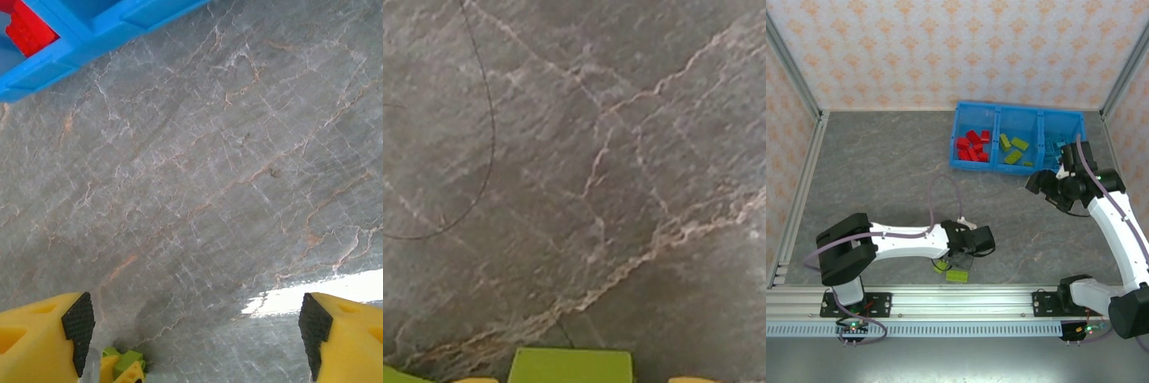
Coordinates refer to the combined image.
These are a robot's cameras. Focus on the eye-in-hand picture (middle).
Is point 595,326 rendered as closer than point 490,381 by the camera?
No

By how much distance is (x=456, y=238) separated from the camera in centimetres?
10.7

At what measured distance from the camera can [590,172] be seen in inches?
4.03

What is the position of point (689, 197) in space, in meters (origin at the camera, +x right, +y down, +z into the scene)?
(0.018, 0.001, 0.102)

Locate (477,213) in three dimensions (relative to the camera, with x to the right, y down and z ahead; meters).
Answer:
(-0.016, 0.004, 0.105)

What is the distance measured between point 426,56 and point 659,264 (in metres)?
0.049

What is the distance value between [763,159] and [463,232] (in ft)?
0.161

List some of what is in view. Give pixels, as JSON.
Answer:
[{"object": "thin dark wire", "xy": [477, 70]}]

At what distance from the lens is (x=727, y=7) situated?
9.4 cm

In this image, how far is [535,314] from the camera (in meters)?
0.109

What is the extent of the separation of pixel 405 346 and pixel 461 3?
58 millimetres

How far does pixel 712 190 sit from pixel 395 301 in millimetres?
56

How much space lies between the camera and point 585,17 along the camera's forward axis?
0.316ft

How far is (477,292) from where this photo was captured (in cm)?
10.9

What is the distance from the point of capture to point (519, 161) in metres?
0.103

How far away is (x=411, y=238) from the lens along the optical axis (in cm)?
10.7
